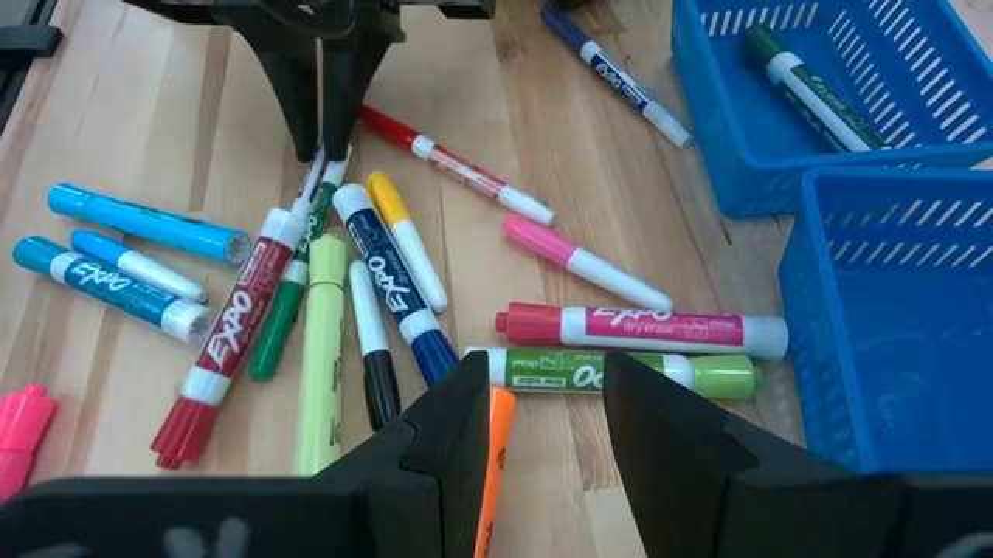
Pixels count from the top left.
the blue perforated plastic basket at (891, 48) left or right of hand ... right
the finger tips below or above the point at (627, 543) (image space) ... above
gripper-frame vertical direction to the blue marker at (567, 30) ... up
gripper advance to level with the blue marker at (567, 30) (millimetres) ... 251
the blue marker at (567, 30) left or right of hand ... right
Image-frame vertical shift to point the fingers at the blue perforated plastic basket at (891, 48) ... up
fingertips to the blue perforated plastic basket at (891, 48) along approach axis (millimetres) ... 188
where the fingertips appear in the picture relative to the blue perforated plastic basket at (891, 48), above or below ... below
